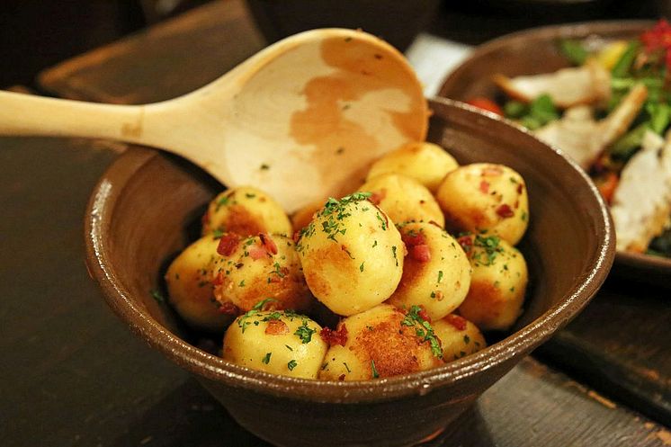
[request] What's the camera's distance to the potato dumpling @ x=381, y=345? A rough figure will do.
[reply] around 35 centimetres
